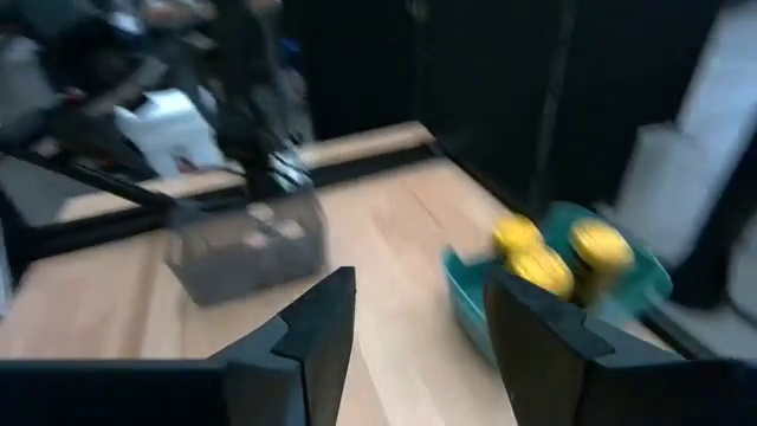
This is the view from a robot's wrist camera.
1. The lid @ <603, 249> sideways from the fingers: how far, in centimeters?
It's 20.5cm right.
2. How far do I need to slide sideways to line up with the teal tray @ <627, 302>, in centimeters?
Probably 22.2cm right.
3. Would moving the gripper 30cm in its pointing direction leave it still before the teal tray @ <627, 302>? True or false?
false
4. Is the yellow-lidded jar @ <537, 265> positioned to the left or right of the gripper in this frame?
Pretty sure it's right.
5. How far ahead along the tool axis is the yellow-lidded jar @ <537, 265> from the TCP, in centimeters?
That'd be 22.0cm.
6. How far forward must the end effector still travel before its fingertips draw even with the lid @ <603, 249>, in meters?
0.237m forward.
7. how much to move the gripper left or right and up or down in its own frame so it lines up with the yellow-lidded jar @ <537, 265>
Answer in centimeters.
It's 13.5cm right and 11.2cm down in the gripper's frame.
